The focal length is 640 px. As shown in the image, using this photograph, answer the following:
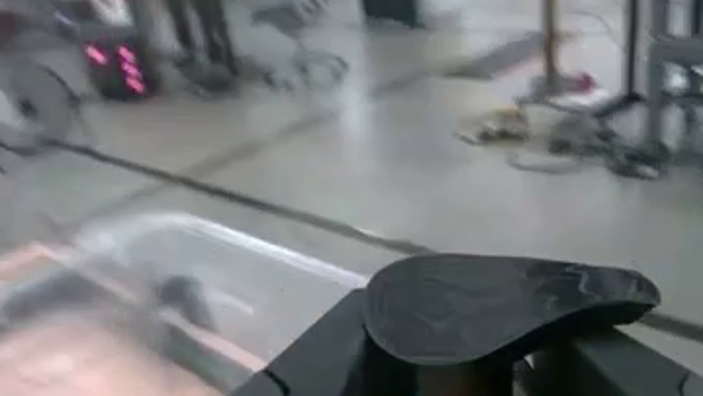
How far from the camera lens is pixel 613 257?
2063 millimetres

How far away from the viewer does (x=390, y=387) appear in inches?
3.40

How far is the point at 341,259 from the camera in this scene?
2254 millimetres

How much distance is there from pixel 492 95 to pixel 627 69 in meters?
0.86

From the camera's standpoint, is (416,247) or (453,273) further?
(416,247)

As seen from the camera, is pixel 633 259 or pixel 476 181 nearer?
pixel 633 259

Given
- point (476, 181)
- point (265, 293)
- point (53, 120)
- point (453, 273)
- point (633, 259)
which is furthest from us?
point (53, 120)

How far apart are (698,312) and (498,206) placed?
889 millimetres

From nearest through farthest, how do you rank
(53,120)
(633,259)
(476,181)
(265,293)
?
(265,293), (633,259), (476,181), (53,120)

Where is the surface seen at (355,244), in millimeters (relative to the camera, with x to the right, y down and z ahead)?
(20, 171, 2347)

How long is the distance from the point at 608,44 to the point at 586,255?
214.9 centimetres

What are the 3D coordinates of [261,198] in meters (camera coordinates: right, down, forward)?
(-0.386, 0.006, 2.792)

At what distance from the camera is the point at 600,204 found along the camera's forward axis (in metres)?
2.40

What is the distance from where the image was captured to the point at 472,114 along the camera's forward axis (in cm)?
346.7

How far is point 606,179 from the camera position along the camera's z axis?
259.1cm

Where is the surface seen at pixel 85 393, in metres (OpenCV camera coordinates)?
(-0.189, 0.140, 0.461)

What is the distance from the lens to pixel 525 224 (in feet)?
7.66

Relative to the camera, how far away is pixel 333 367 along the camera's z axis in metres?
0.08

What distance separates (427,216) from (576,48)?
1931 millimetres

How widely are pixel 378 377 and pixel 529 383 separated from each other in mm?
25

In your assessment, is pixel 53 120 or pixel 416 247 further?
pixel 53 120

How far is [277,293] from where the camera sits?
1.393 ft

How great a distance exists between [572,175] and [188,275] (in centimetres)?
243.2
